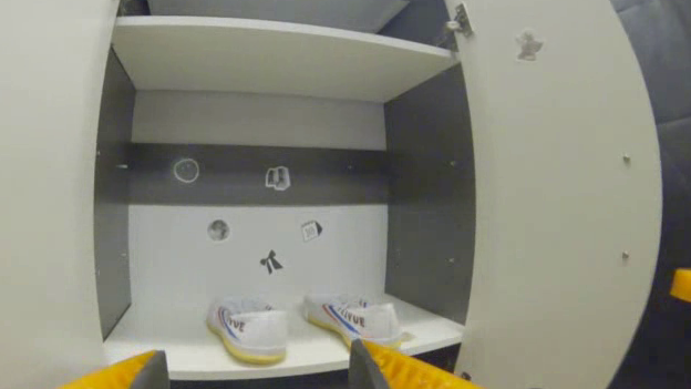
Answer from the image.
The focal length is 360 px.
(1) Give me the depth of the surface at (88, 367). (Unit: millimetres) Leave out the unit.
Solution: 251
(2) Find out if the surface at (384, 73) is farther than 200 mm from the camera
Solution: yes
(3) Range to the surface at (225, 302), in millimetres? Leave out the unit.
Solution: 526
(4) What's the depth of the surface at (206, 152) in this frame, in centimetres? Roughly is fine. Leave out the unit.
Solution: 62
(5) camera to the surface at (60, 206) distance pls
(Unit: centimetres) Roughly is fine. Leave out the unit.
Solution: 23
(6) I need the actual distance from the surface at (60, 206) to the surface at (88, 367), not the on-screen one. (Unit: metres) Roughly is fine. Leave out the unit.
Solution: 0.20
